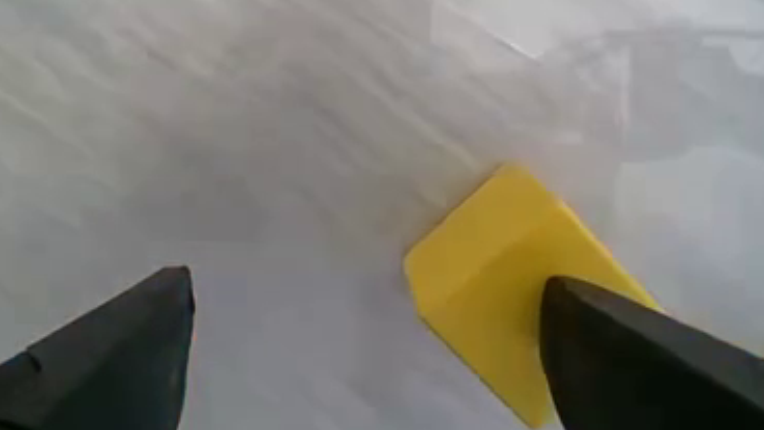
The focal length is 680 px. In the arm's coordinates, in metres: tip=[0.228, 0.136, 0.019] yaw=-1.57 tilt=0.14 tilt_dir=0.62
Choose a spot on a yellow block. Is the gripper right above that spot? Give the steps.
Yellow block: pixel (511, 304)
Going straight down, the gripper lands at: (375, 243)
Offset right in the image ≈ 0.022 m
Offset up in the image ≈ -0.001 m
Image right, in the arm's axes = (cos(yaw), sin(yaw)) = (cos(-1.57), sin(-1.57)) = (0.001, -1.000)
Image up, in the arm's axes = (-sin(yaw), cos(yaw)) = (1.000, 0.001)
Move = offset right × image right + offset up × image up = 0.022 × (0.001, -1.000) + (-0.001) × (1.000, 0.001) = (-0.001, -0.022) m
New position = tip + move = (0.228, 0.136) + (-0.001, -0.022) = (0.227, 0.114) m
Length of the move = √((-0.001)² + (-0.022)²) = 0.022 m
Lined up (within 0.02 m)? 0.022 ≥ 0.02, so no
